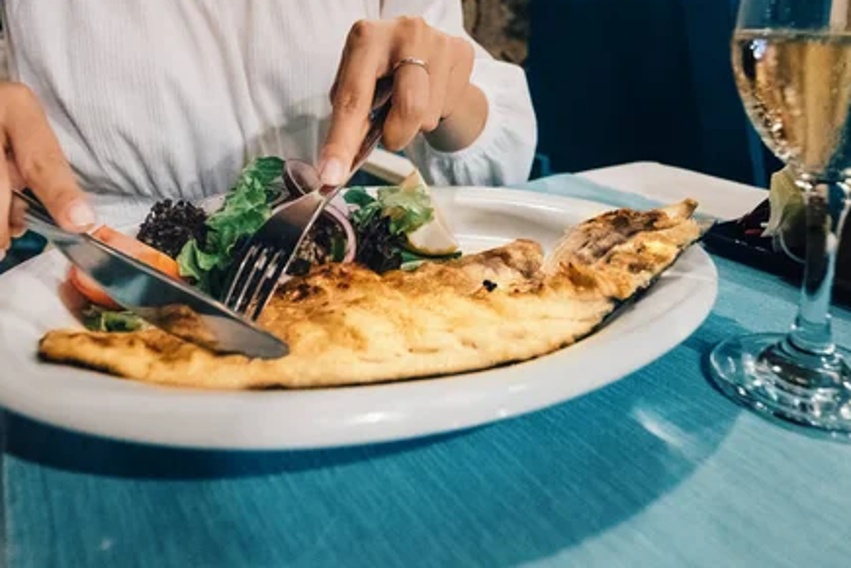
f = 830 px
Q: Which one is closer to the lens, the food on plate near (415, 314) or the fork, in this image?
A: the food on plate
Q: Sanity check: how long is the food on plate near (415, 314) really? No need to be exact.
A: 26 centimeters
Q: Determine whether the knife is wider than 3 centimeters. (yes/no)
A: no
